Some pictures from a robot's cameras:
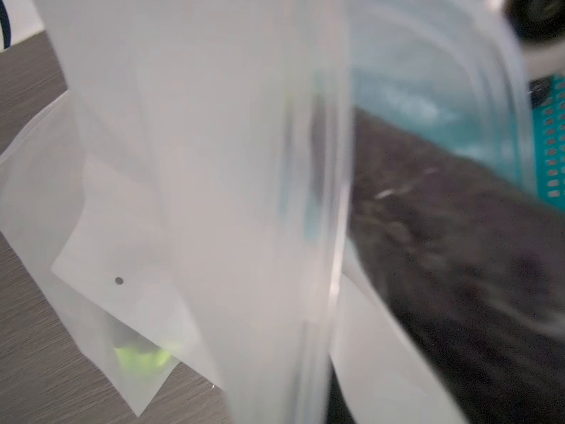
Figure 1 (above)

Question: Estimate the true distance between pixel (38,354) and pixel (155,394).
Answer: 145 mm

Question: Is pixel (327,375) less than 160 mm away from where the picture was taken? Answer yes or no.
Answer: Yes

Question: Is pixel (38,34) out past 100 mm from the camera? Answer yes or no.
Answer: Yes

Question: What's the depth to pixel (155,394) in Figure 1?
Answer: 280 mm

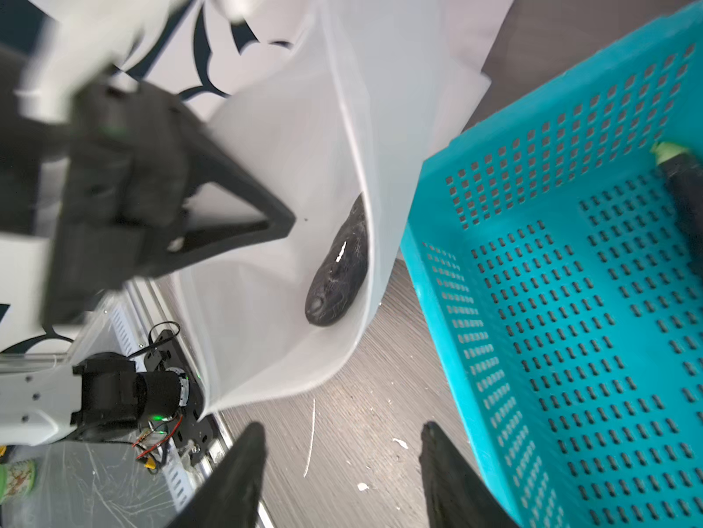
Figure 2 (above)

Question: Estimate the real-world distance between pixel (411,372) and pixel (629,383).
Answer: 175 mm

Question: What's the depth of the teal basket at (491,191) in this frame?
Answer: 262 mm

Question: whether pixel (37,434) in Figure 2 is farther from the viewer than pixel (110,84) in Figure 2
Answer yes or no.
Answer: Yes

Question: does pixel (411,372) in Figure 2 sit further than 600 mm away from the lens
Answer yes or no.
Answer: No

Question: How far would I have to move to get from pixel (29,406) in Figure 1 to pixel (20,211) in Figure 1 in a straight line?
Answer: 207 mm

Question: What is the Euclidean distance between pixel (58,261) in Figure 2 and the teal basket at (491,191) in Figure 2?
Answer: 280 mm

